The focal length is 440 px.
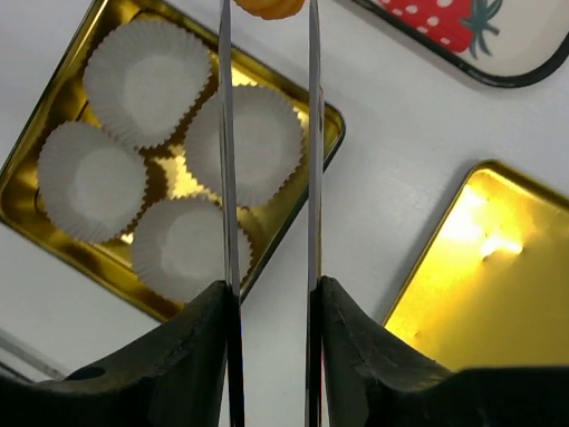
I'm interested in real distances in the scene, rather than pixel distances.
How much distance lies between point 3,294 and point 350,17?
1.075 feet

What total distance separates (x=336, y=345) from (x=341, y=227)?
0.729 feet

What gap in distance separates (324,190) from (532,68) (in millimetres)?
162

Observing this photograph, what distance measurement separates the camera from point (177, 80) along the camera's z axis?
0.304m

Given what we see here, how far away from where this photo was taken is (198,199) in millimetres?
289

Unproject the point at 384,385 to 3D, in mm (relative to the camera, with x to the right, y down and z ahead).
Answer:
(14, 24, 60)

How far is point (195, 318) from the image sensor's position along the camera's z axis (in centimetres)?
10.6

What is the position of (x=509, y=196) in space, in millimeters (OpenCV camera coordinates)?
(158, -12, 306)

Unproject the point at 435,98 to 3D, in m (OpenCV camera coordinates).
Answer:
(0.105, -0.079, 0.306)

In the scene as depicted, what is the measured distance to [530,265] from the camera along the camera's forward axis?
0.308m

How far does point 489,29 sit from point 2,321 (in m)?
0.414

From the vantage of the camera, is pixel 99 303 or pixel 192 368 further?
pixel 99 303

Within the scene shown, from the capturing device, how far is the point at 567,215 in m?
0.304

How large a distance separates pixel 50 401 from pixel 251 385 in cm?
30.6

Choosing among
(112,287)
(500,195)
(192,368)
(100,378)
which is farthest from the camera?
(500,195)

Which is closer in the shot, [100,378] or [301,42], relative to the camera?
[100,378]

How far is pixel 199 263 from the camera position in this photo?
0.308m

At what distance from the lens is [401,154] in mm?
310

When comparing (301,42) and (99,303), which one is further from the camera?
(99,303)

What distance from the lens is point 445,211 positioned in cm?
30.8

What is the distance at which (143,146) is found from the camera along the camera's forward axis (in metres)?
0.291

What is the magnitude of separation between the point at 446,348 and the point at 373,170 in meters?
0.140

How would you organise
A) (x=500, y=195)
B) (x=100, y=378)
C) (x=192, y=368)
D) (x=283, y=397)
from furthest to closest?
(x=283, y=397) → (x=500, y=195) → (x=192, y=368) → (x=100, y=378)
